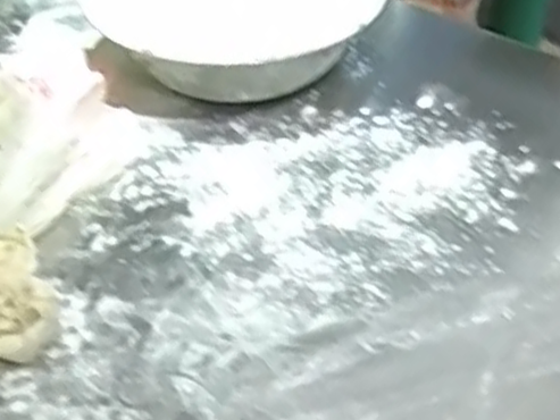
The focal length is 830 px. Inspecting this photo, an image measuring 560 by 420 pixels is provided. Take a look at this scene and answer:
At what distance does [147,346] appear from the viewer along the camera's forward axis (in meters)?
0.57

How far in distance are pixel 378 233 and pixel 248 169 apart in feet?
0.45

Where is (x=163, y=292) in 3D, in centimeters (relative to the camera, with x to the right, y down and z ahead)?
(-8.5, 6.0, 60.6)

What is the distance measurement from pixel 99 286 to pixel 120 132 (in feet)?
0.61

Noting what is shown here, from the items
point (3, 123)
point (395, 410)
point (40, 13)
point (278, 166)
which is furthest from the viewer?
point (40, 13)

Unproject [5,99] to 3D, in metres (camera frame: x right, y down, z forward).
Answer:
(-0.213, -0.086, 0.651)

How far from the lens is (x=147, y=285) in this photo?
0.61 m

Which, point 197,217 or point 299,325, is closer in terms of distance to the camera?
point 299,325

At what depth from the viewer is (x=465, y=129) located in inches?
29.66

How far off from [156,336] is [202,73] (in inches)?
10.79

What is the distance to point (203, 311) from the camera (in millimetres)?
592

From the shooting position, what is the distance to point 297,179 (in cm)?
70.1

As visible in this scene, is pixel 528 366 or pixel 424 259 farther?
pixel 424 259

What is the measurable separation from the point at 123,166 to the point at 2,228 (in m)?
0.13

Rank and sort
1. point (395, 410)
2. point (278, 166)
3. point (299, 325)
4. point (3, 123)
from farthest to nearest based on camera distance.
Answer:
point (278, 166) → point (3, 123) → point (299, 325) → point (395, 410)

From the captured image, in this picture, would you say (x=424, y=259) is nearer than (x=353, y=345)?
No

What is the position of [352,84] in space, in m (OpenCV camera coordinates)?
(0.073, -0.126, 0.840)

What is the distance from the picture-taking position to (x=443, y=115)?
77.5 cm

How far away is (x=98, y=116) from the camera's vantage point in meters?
0.75

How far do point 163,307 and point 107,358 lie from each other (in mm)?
57

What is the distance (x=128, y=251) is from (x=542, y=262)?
313 mm

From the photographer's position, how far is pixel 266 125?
76.5 cm

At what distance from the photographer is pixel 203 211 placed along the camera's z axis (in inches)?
26.54
